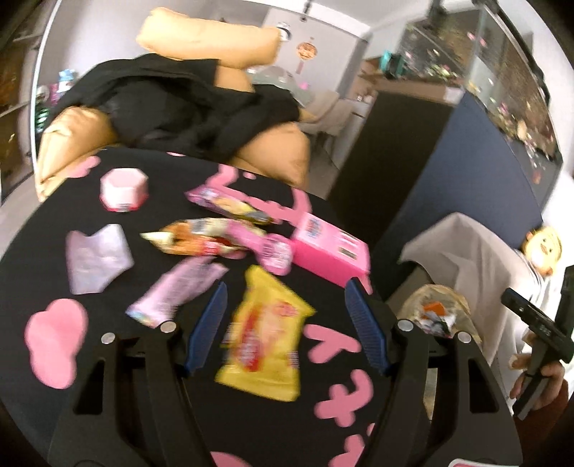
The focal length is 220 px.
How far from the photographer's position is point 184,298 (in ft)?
0.600

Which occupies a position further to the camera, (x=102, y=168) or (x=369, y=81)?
(x=369, y=81)

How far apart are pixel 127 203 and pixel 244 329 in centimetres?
21.9

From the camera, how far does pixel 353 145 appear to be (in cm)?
80.6

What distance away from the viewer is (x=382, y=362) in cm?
6.1

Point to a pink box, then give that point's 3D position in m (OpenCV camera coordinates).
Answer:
(329, 251), at (0.058, 0.028, 0.278)

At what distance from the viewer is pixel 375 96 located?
683 millimetres

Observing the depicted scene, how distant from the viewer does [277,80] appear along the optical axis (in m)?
2.117

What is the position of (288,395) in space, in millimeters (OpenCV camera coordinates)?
(3, 141, 148)

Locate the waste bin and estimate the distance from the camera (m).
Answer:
(434, 315), 0.303 m

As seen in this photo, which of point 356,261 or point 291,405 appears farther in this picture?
point 356,261

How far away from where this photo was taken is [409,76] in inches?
19.85

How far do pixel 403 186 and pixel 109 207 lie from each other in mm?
581

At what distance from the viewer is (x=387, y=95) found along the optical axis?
0.598m

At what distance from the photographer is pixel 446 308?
0.355 meters

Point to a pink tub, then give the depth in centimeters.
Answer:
(123, 189), 22.4 centimeters

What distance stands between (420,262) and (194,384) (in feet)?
1.981

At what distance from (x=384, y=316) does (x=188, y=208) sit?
0.294 m

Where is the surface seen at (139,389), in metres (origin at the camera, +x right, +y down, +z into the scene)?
(-0.111, 0.123, 0.107)

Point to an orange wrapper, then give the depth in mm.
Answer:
(193, 237), 227 mm

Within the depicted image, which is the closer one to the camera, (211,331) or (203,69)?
(211,331)

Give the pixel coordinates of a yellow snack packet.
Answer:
(263, 330)
